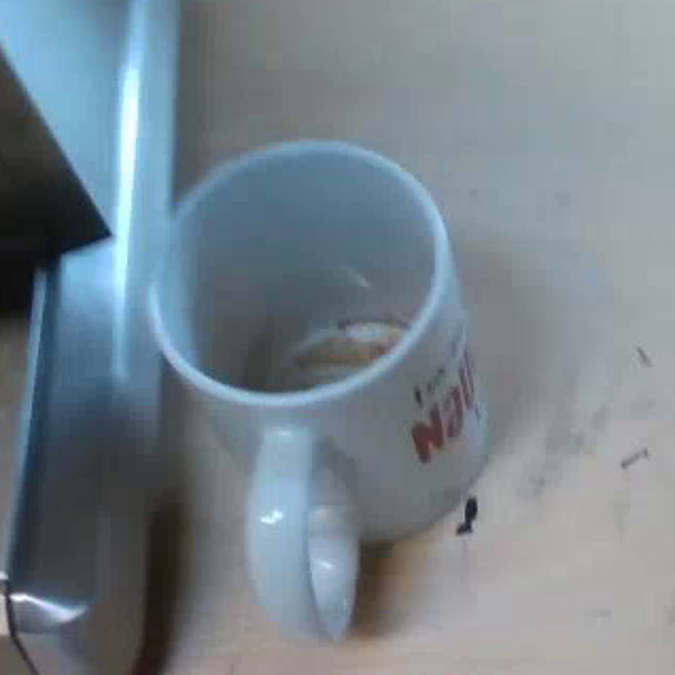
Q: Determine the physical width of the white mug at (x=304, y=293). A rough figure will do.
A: 3 inches or so.
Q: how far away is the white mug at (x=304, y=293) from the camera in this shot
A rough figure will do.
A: 16 inches from the camera.
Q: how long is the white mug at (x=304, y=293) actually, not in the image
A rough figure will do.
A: Looks like 5 inches.
